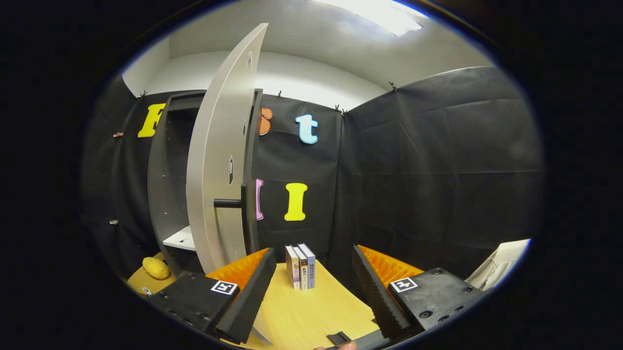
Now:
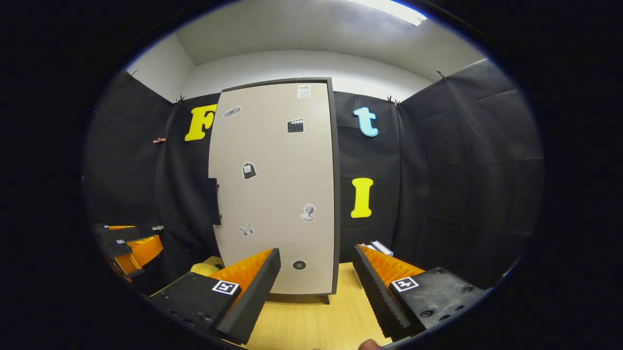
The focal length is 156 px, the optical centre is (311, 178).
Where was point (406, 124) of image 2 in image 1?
[348, 133]
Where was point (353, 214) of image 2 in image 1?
[287, 217]
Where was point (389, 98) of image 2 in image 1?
[337, 107]
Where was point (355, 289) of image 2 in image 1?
[287, 289]
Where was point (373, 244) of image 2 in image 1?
[299, 246]
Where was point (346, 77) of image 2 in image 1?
[300, 83]
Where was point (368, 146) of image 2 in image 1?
[306, 153]
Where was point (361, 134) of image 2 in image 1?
[299, 141]
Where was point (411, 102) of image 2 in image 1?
[356, 111]
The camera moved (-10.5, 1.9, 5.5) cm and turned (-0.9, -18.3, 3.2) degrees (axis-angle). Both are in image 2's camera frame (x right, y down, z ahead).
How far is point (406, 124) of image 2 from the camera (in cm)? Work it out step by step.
Same point in image 1: (348, 133)
Lens distortion: too large to triangulate
Depth by eye ~ 101.4 cm
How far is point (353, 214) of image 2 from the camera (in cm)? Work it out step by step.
Same point in image 1: (287, 217)
Lens distortion: too large to triangulate
Depth by eye ~ 102.6 cm
